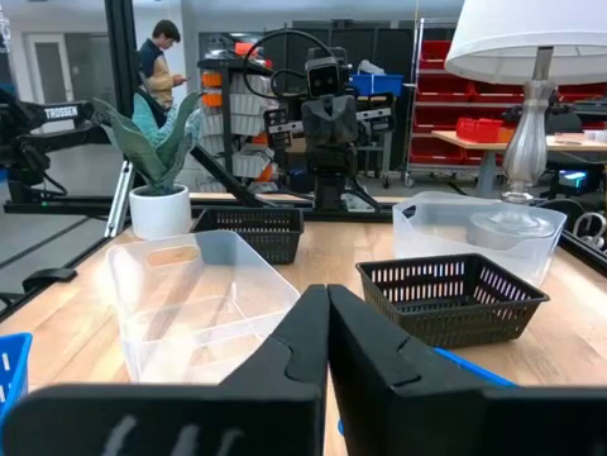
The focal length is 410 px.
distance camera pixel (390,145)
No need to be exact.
Approximately 168 inches

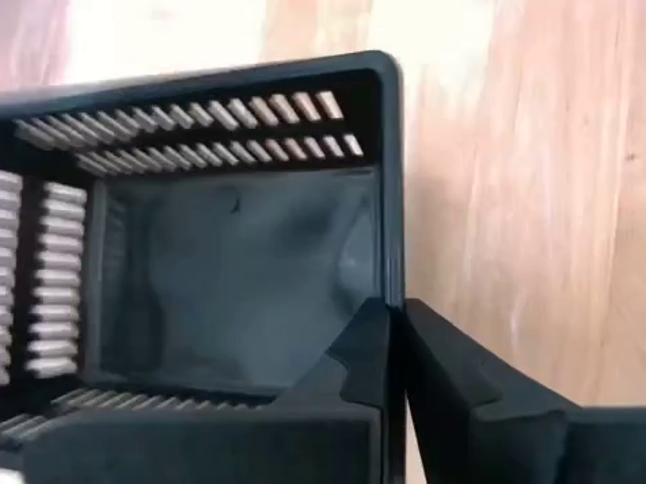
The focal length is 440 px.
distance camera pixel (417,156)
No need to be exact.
Approximately 6 inches

